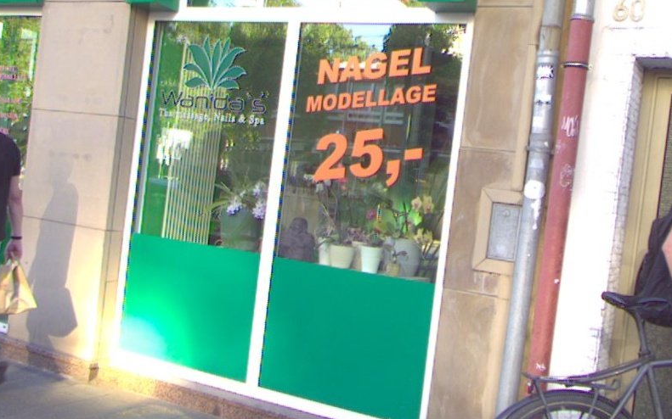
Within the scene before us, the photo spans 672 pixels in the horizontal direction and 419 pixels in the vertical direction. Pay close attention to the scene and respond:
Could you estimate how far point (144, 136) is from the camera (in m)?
5.52

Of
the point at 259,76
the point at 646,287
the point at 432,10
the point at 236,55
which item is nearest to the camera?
the point at 646,287

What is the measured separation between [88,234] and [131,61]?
1.14 m

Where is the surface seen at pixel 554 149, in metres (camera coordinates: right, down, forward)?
(1.10, -0.29, 4.16)

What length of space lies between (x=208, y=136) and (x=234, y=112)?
36.0 inches

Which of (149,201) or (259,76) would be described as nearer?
(149,201)

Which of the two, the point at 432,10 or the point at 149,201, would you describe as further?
the point at 149,201

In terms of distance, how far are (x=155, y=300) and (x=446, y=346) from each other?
6.73ft

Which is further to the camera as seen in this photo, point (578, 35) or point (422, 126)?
point (422, 126)

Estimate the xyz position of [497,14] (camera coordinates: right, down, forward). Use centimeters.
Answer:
(84, -97, 434)

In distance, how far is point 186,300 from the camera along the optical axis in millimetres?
5354

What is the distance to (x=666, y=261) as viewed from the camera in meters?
3.68

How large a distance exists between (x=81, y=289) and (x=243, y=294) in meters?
1.20

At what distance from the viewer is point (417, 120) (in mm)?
10561

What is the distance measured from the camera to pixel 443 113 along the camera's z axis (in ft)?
40.0

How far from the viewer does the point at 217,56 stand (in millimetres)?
5346

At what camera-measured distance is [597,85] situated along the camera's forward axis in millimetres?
4159

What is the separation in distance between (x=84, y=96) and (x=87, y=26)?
45 cm

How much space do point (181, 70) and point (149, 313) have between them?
160 cm

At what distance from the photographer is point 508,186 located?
425 cm

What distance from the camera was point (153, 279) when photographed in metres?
5.51

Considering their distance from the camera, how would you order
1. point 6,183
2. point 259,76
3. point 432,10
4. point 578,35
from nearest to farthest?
point 578,35, point 432,10, point 6,183, point 259,76

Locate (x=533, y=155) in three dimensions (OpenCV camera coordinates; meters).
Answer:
(0.99, -0.26, 4.17)
